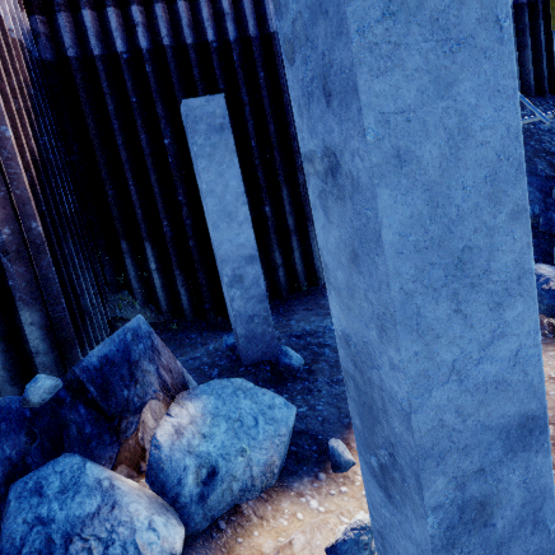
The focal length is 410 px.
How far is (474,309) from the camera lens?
1.49 metres

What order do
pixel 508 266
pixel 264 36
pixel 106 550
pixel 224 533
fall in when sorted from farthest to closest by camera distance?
pixel 264 36
pixel 224 533
pixel 106 550
pixel 508 266

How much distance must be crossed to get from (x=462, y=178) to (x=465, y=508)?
1264 millimetres

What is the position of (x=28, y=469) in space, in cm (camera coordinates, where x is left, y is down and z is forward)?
(217, 166, 365)

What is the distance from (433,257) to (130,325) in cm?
383

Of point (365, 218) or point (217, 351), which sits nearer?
point (365, 218)

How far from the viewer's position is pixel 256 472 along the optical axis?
4002mm

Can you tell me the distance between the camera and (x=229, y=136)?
19.5ft

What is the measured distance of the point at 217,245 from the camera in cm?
619

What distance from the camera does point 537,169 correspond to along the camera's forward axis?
10.2 meters

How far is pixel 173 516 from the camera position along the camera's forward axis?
3401 mm

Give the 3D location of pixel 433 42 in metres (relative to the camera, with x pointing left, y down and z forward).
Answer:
(-0.50, -0.75, 1.26)

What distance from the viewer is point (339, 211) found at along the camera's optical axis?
1.60 metres

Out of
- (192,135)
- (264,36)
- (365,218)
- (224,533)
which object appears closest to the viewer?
(365,218)

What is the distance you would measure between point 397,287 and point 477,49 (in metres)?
0.83

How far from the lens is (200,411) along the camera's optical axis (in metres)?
4.17

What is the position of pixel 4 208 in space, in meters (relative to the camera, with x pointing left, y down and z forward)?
(3.47, -0.89, 5.10)

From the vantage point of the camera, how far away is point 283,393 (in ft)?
19.8

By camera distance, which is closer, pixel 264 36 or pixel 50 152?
pixel 50 152

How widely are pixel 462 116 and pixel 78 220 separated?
840cm

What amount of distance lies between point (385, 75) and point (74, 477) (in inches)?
139

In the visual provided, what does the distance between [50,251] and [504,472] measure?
6.14m
